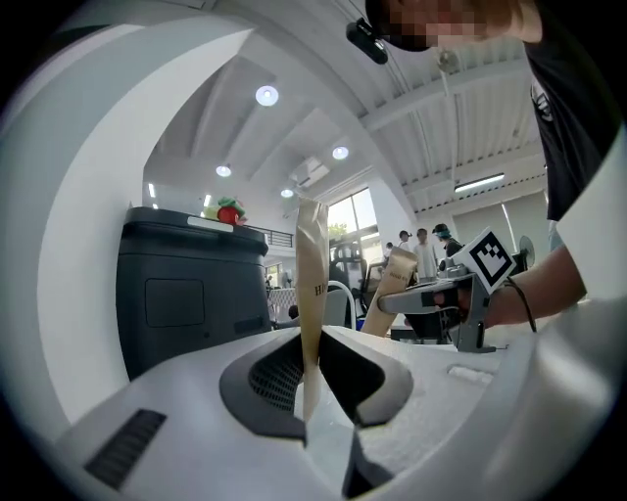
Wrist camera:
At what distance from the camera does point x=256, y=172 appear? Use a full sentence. In camera coordinates, point x=256, y=172 has a depth of 536.7cm.
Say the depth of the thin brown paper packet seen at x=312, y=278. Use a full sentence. Measured from the camera, the thin brown paper packet seen at x=312, y=278 is 7.8cm away.
